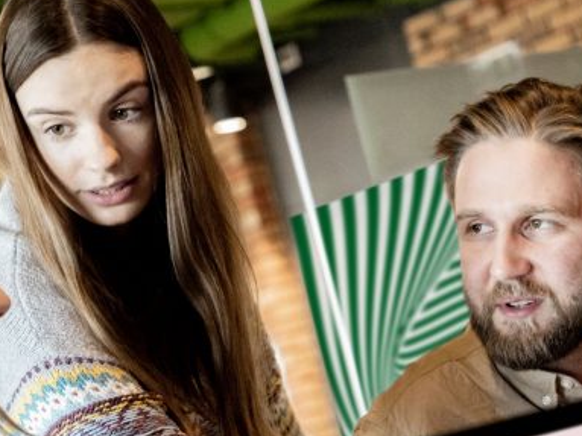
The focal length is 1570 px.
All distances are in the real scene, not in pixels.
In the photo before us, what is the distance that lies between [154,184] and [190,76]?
0.55 feet

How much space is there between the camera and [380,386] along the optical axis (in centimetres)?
434

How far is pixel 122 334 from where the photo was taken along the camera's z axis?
2.01 metres

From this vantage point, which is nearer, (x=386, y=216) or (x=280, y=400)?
(x=280, y=400)

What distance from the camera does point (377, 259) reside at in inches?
173

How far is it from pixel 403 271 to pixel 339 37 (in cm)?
69

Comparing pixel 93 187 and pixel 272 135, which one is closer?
pixel 93 187

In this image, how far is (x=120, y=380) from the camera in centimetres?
183

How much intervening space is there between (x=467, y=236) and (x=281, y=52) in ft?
6.73

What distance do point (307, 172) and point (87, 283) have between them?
241cm

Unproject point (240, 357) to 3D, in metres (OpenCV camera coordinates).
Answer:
(-0.07, 0.19, 2.13)

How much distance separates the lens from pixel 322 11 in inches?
177

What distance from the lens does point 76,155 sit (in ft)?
6.97

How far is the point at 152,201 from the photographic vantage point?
2.18 meters

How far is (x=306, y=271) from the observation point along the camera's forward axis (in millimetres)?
4380

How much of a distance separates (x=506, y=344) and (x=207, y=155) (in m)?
0.52

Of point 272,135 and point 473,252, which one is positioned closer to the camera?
point 473,252

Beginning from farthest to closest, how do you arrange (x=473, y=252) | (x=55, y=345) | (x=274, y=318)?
(x=274, y=318), (x=473, y=252), (x=55, y=345)

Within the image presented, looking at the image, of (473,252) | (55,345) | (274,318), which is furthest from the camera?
(274,318)

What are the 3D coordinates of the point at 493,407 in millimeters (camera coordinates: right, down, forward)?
(288, 271, 2224)

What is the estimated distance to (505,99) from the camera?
8.23ft

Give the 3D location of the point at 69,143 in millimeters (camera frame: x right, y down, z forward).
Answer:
(-299, -100, 2127)

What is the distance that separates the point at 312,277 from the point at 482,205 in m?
1.95
